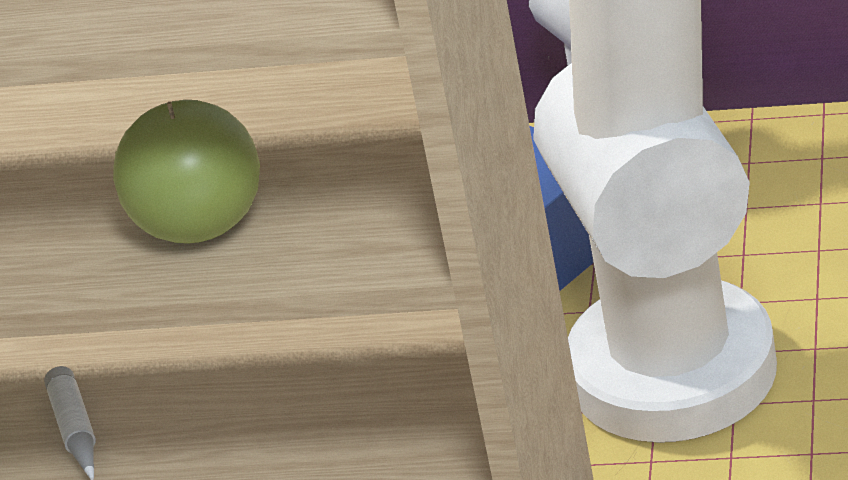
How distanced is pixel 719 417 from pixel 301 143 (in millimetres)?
414

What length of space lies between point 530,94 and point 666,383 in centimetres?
41.3

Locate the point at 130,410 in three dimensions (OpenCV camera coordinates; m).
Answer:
(-0.177, 0.103, 2.154)

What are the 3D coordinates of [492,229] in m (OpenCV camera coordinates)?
(0.038, -0.006, 1.965)

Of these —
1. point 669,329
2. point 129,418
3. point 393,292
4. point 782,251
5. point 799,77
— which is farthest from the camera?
point 799,77

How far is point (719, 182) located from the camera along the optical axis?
2.226 m

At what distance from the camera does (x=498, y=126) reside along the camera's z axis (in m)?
2.010

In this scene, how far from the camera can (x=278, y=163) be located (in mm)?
2037

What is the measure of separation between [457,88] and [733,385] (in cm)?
50.1

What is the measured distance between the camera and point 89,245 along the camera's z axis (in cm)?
200.6

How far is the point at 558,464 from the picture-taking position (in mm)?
2152

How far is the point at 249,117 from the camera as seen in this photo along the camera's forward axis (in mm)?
2077

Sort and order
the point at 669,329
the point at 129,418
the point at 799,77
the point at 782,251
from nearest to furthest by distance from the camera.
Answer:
the point at 129,418
the point at 669,329
the point at 782,251
the point at 799,77

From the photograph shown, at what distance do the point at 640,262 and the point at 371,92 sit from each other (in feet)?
0.838

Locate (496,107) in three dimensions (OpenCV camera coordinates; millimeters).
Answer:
(41, -74, 2008)

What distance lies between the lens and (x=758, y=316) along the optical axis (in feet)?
7.748

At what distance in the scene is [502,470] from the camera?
78.91 inches

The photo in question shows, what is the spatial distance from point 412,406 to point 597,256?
234 mm

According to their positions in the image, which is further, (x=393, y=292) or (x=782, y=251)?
(x=782, y=251)

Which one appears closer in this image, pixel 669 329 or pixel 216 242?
pixel 216 242

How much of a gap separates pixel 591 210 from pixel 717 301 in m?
0.150

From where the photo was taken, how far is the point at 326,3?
1.851 meters

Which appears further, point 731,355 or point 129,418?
point 731,355
